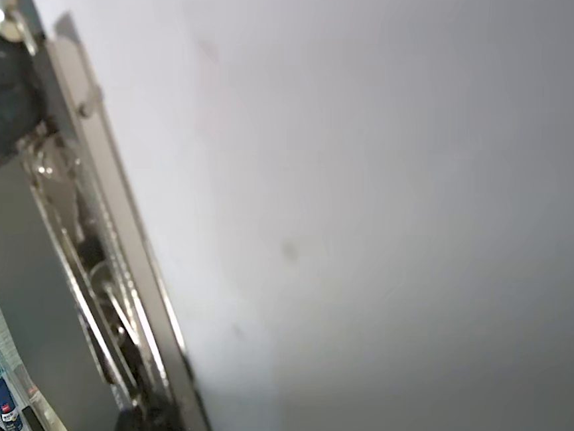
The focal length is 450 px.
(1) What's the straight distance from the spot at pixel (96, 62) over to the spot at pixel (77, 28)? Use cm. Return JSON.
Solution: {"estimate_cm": 0.6}
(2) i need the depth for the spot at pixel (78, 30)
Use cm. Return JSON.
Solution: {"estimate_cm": 5.6}
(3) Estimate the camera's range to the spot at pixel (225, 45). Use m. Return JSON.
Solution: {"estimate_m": 0.043}
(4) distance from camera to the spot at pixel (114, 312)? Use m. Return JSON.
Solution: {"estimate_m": 0.088}
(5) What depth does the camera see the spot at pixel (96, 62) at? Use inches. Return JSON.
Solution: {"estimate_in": 2.2}
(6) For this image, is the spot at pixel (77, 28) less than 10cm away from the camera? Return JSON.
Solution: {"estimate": true}
